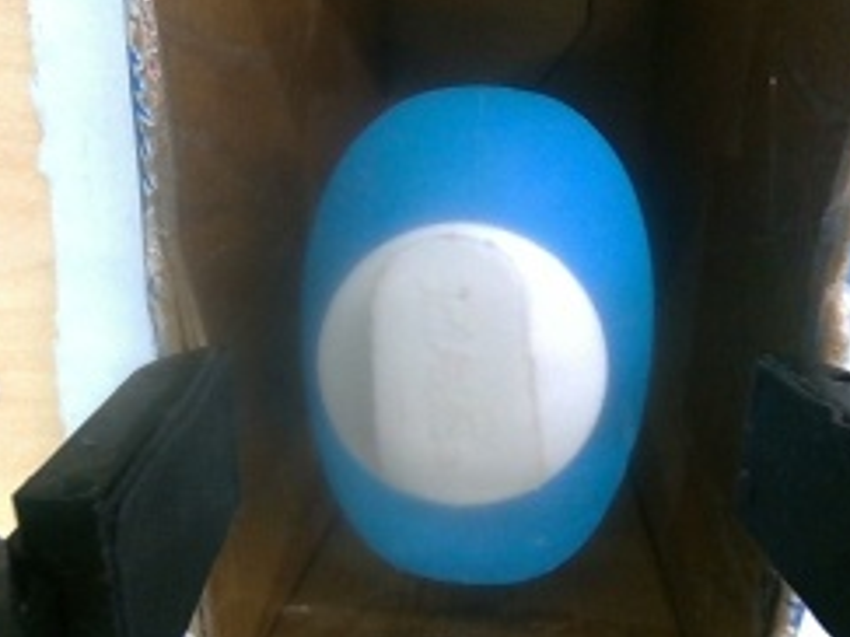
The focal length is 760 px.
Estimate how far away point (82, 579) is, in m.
0.07
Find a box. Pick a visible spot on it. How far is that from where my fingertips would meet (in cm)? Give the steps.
Where the fingertips would meet: pixel (474, 393), depth ≈ 11.4 cm
Box: pixel (715, 36), depth ≈ 17.0 cm
Ahead = object depth - fingertip depth = 17.0 - 11.4 = 5.6 cm
Right of the fingertips ≈ 5.9 cm
Down from the fingertips ≈ -7.7 cm
Straight-line distance = sqrt(ahead^2 + right^2 + down^2) = sqrt(5.6^2 + 5.9^2 + (-7.7)^2) = 11.2 cm
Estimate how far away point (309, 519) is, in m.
0.19
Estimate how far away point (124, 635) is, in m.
0.07
